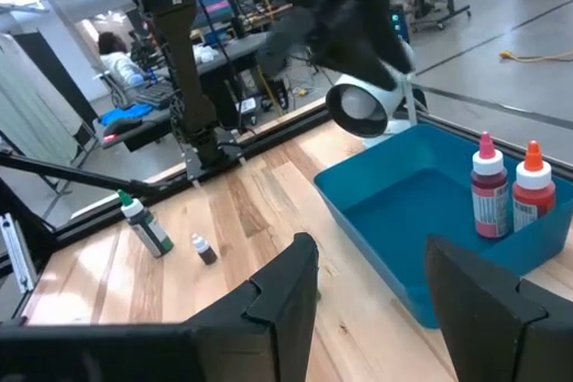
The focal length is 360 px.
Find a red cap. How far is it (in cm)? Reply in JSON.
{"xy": [532, 156], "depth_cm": 30.9}
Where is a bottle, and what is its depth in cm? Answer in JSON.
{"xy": [488, 174], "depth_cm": 34.8}
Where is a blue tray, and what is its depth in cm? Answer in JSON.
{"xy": [396, 189], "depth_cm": 52.5}
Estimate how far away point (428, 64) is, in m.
3.794
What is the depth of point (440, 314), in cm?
9.4
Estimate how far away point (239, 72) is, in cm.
127.8
